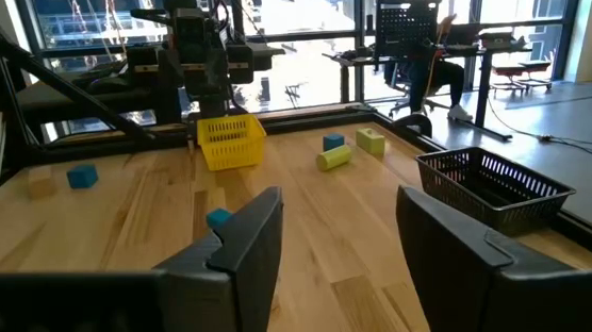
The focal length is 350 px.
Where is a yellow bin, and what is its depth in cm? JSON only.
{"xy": [234, 151], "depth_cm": 59.3}
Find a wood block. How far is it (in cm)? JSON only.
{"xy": [370, 139], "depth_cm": 64.8}
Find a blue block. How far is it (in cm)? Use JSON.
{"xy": [83, 177], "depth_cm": 54.8}
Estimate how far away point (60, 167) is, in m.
0.64
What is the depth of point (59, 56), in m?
3.06
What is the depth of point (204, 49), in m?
0.54
